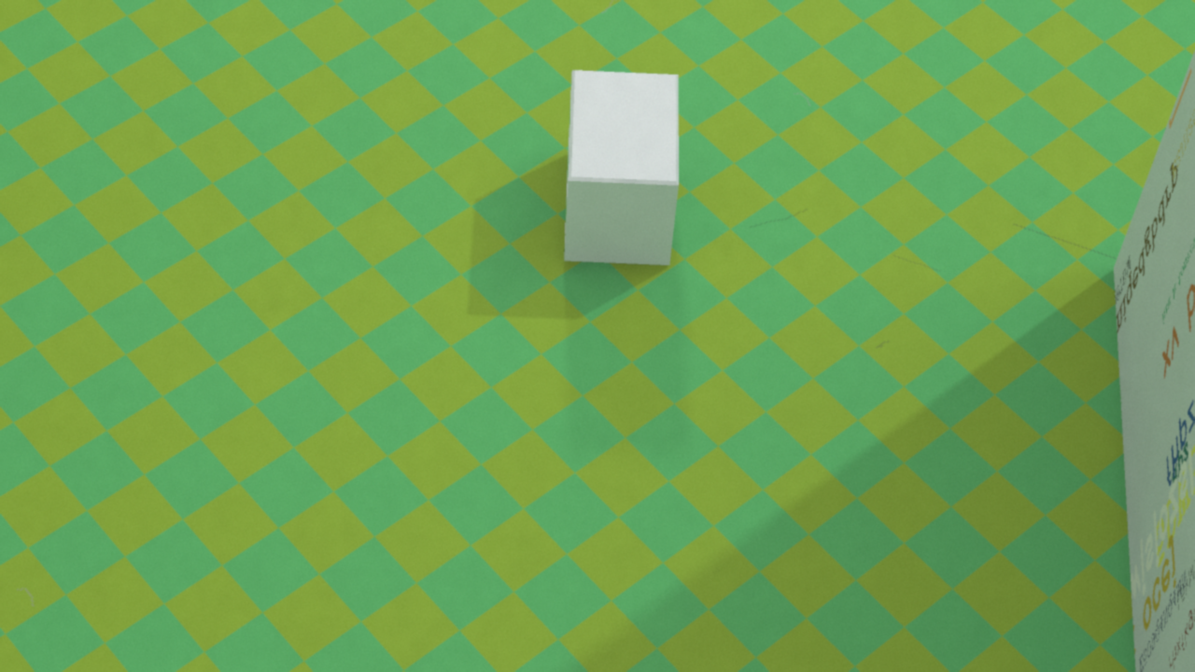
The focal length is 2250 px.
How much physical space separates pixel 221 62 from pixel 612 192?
15.5 cm

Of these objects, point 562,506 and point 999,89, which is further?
point 999,89

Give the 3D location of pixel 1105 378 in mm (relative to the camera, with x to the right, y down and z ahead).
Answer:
(154, 13, 685)

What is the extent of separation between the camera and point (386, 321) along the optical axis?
68.6cm

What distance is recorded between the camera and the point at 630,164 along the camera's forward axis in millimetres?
673

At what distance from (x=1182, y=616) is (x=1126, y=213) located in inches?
7.19

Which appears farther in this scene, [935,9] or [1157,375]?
[935,9]

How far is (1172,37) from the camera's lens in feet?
2.527

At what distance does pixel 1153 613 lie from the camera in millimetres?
611

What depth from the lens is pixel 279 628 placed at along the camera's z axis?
24.51 inches

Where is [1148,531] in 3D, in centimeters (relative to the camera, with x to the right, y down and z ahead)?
(15.3, 5.4, 62.6)

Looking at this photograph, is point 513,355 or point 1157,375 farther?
point 513,355

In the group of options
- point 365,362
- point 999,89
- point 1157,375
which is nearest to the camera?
point 1157,375

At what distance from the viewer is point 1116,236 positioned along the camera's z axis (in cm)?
71.8

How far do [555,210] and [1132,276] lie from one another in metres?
0.179

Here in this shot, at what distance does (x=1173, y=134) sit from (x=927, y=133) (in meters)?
0.112

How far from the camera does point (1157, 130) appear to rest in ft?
2.444

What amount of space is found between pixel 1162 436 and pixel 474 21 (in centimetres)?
27.6

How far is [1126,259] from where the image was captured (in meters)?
0.691

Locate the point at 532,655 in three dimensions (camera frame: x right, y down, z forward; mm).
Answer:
(-18, 88, 621)

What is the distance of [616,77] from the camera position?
2.276 ft

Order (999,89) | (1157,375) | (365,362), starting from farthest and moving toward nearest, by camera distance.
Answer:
(999,89) > (365,362) > (1157,375)

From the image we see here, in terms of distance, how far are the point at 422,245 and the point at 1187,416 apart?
0.793ft
